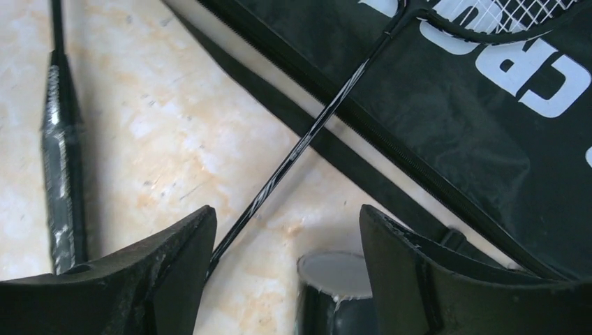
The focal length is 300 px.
**Question:** If the goal is to get the thin black racket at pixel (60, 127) farther from the photo's vertical midline, should I tap its right or left side?
**Answer:** right

**Question:** Suppose someone nudged the thin black racket closer to the gripper. In the camera's view, would it shift right or left?
**Answer:** right

